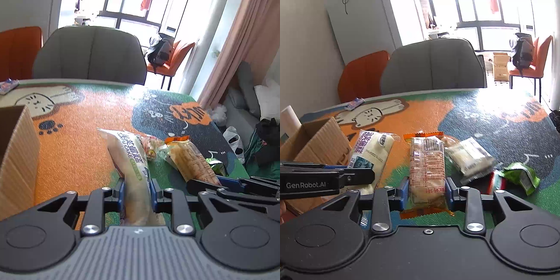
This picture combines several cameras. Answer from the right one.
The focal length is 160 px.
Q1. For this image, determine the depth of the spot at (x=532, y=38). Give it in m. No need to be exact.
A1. 1.29 meters

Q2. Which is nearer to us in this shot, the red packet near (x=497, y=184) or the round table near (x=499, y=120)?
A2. the red packet

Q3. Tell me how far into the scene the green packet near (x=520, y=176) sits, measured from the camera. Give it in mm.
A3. 190 millimeters

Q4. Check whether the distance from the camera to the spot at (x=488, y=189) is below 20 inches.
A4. yep

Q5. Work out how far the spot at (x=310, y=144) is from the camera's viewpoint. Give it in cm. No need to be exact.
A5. 24 centimeters

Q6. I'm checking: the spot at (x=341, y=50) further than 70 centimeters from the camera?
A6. yep

